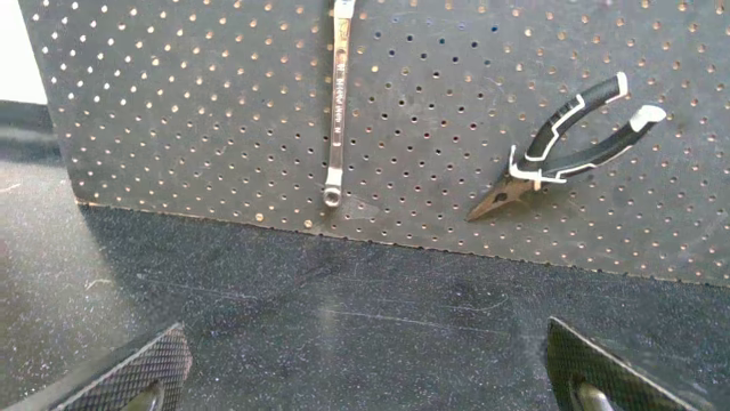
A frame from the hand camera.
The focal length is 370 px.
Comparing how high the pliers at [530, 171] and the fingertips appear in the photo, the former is higher.
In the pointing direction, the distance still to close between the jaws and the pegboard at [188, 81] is 26.2 cm.
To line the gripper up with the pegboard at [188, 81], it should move 16.7 cm left and 2.7 cm up.
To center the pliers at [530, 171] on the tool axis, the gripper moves 12.8 cm right and 3.5 cm down.
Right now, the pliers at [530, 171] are 25.6 cm from the gripper tips.
